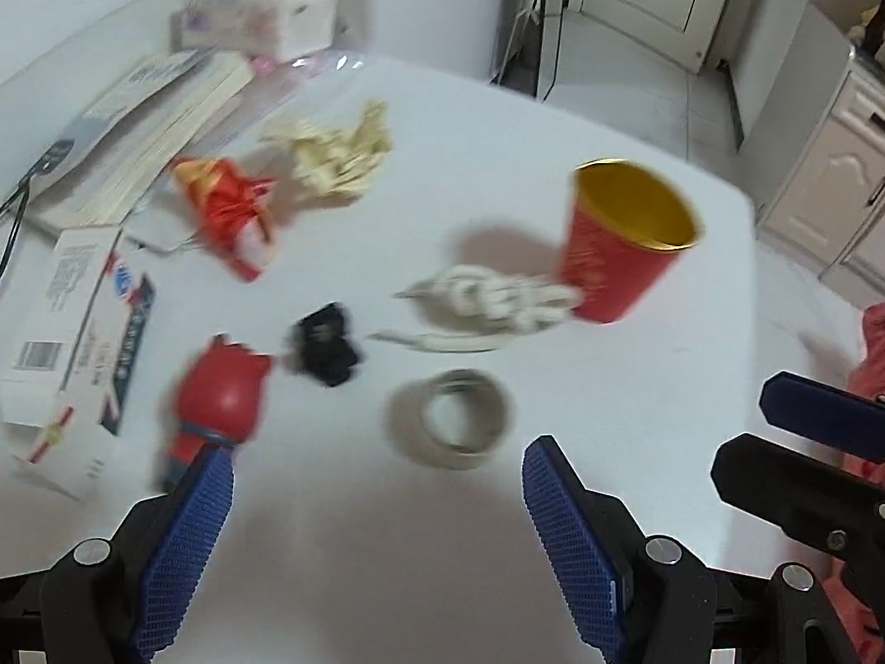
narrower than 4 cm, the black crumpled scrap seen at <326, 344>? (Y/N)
Y
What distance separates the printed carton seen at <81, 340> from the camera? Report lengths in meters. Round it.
~0.22 m
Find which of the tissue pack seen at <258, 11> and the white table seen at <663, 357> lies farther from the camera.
The tissue pack
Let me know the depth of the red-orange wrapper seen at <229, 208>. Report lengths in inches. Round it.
~12 in
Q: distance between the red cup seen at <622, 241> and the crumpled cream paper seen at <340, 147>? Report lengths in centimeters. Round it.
~19 cm
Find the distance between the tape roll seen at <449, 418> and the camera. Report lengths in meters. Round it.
~0.26 m
